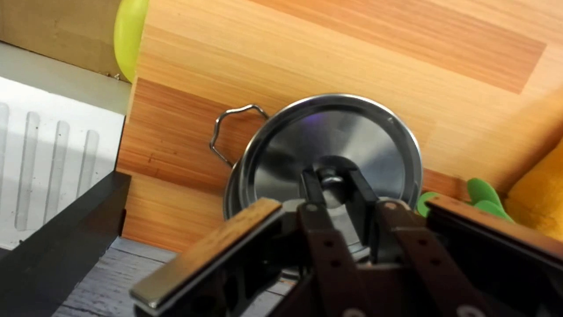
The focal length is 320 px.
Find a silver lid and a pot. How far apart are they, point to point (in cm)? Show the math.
Silver lid: at (327, 138), depth ≈ 16.8 cm
Pot: at (232, 195), depth ≈ 18.3 cm
Offset across the image ≈ 6.1 cm
Depth offset = 18.3 - 16.8 = 1.5 cm
Distance = √(offset across the image² + depth offset²) = √(6.1² + 1.5²) = 6.3 cm
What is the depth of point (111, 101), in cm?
21.9
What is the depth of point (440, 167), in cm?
20.7
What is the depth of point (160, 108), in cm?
19.6
